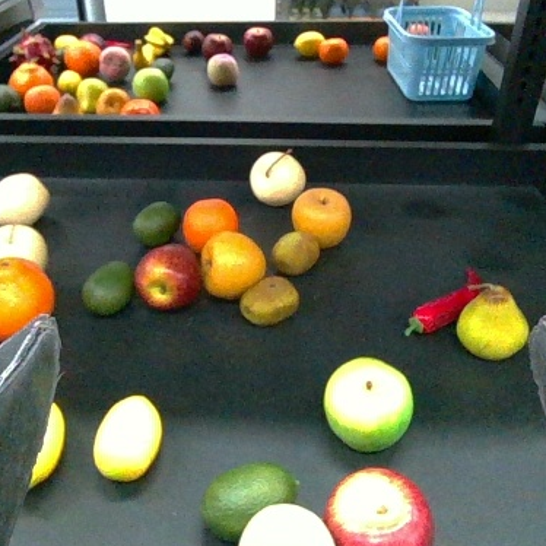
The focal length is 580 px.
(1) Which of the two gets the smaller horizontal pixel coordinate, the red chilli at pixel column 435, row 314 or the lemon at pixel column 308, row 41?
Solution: the lemon
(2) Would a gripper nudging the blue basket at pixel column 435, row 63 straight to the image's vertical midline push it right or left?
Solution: left
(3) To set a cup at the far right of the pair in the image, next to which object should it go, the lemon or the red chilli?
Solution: the red chilli
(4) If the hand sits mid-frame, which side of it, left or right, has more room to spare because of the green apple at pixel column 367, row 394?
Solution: left
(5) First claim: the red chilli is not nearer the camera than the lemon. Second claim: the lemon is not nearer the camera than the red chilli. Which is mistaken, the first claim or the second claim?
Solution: the first claim
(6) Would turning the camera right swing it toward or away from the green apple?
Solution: toward
